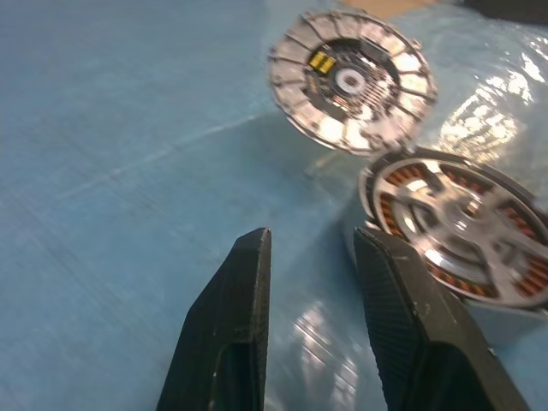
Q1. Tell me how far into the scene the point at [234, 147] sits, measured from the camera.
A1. Around 19.4 centimetres.

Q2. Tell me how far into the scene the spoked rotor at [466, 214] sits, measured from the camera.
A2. Around 14.2 centimetres.

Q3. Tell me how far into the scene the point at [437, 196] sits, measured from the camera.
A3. Around 14.6 centimetres.

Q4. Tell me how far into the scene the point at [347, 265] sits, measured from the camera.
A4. Around 15.1 centimetres.

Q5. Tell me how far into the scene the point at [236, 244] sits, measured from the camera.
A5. Around 8.3 centimetres.

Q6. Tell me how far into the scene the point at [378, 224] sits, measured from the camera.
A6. Around 13.0 centimetres.

